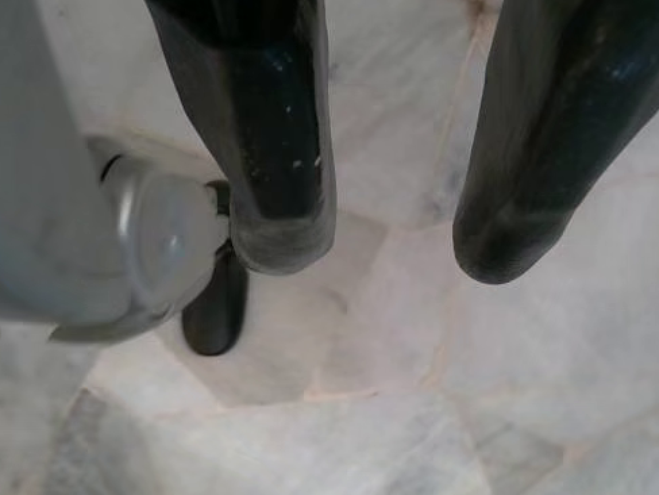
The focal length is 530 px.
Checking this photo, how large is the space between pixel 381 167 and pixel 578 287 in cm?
27.8

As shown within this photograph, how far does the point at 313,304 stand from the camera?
1.998 feet

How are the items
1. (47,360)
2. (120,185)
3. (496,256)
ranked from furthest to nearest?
(47,360), (120,185), (496,256)

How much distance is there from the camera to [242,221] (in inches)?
3.11

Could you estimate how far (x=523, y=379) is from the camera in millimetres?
609

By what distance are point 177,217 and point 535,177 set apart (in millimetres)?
240

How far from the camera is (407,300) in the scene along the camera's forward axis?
61.5 centimetres

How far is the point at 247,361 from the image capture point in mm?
598

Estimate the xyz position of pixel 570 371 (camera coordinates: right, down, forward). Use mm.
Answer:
(286, 147, 613)

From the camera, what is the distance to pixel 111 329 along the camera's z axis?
25.3 centimetres

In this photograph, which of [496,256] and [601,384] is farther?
[601,384]

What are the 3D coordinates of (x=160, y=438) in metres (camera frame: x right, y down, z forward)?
(-0.185, 0.210, 0.582)

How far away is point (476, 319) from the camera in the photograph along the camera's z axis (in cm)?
61.6

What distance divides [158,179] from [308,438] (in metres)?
0.415

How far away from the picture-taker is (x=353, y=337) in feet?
1.990

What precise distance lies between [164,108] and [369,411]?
16.51 inches

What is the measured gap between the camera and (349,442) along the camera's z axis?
592 millimetres

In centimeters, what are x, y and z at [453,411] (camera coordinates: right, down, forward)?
(14.2, 19.0, 60.1)

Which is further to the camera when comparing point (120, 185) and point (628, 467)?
point (628, 467)

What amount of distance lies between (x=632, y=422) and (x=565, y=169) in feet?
2.203

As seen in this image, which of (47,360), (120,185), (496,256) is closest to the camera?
(496,256)

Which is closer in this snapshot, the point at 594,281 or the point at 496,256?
the point at 496,256

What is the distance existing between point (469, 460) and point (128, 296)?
0.483 metres
